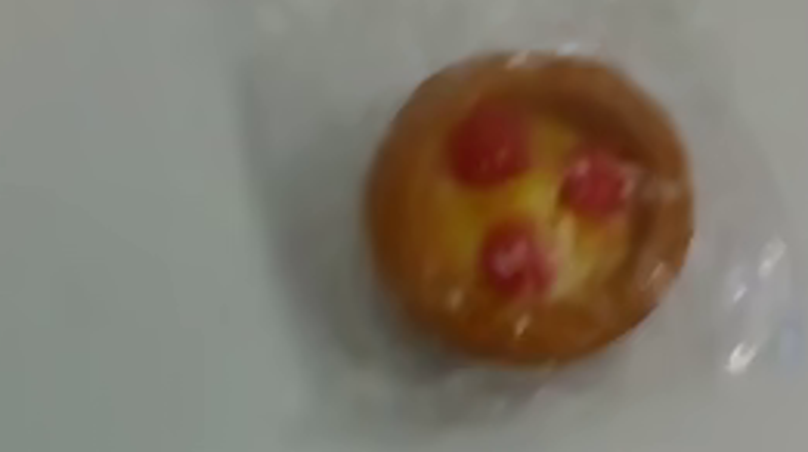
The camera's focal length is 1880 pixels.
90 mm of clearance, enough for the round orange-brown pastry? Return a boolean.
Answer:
True
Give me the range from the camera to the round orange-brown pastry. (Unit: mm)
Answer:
Roughly 401 mm
